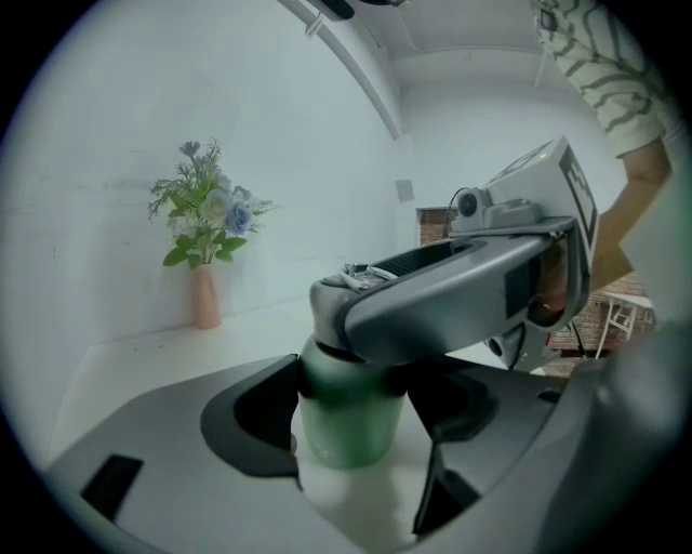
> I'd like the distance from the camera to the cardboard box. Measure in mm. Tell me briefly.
I can't tell, because I don't see any cardboard box.
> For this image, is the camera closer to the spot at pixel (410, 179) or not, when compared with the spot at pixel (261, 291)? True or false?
False.
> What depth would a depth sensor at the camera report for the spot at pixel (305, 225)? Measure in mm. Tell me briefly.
The distance between the lens and the spot at pixel (305, 225) is 523 millimetres.
